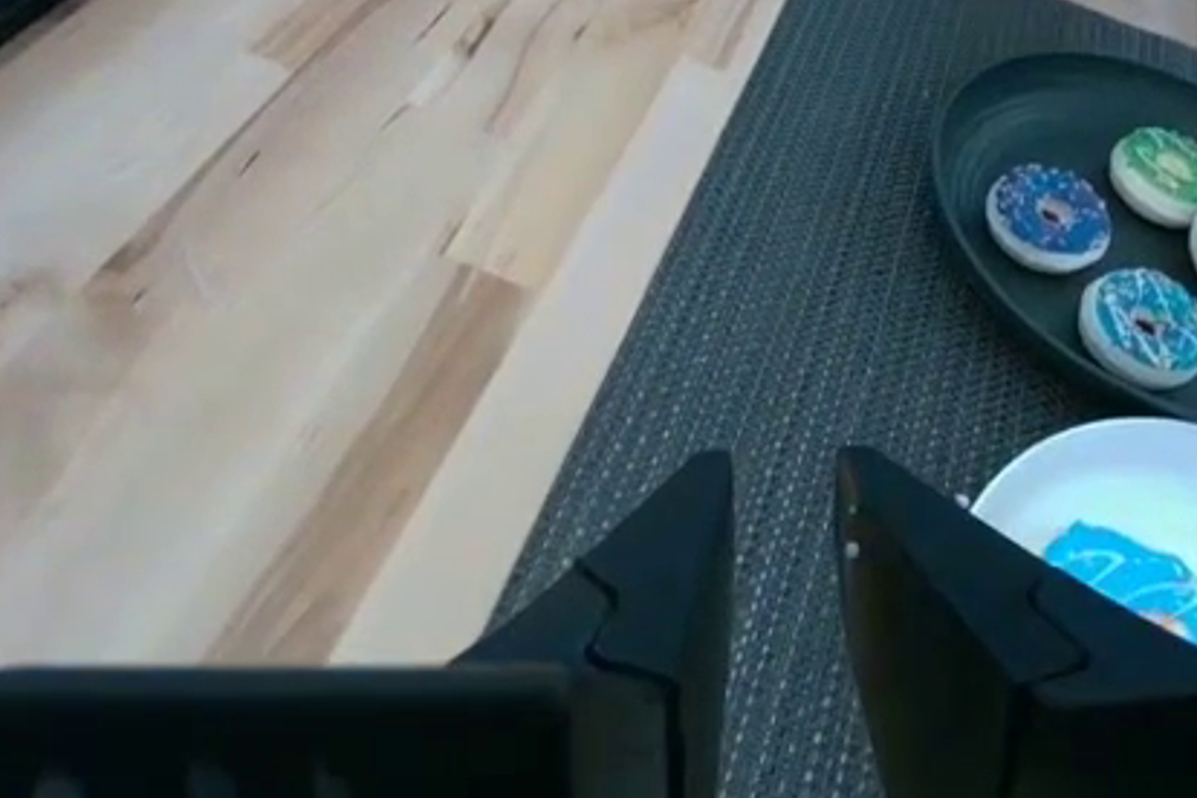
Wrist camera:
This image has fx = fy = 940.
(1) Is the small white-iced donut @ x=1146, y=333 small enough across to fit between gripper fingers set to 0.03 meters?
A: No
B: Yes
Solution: A
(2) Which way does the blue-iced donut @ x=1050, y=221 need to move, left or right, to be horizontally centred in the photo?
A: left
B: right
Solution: A
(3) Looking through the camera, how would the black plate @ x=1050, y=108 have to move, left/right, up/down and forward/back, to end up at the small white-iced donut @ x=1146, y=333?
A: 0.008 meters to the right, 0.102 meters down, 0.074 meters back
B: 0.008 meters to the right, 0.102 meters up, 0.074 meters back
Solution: A
